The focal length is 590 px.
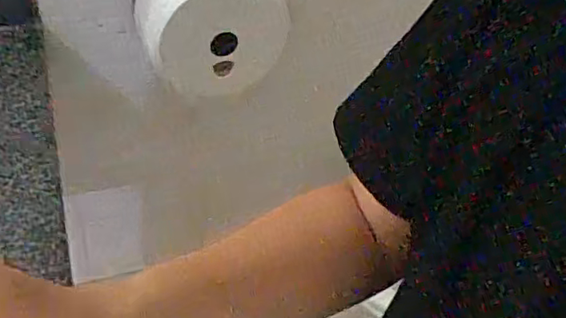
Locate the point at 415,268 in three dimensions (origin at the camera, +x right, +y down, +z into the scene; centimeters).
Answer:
(8.5, 7.0, 38.6)

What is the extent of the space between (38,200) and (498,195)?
1.803 feet

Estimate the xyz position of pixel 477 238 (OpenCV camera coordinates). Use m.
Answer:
(0.120, 0.049, 0.373)

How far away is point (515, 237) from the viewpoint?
365 mm

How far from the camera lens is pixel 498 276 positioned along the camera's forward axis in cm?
36.9

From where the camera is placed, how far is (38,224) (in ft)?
2.235

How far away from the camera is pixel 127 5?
3.166ft

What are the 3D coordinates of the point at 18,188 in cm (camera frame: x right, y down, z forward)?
(-32.9, 3.6, 71.1)

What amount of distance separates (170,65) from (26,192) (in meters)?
0.364

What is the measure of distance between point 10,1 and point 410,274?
80.5 cm

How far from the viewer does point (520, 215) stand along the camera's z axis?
1.190 ft

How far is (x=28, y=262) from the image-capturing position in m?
0.644

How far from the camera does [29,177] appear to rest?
0.727 m

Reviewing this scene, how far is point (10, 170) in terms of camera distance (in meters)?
0.724

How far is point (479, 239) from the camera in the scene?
372 mm
